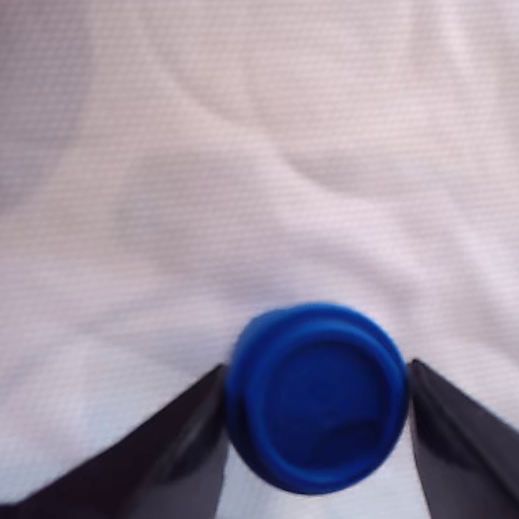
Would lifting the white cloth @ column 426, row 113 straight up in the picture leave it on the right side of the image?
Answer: yes
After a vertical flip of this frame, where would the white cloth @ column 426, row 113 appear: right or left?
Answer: right
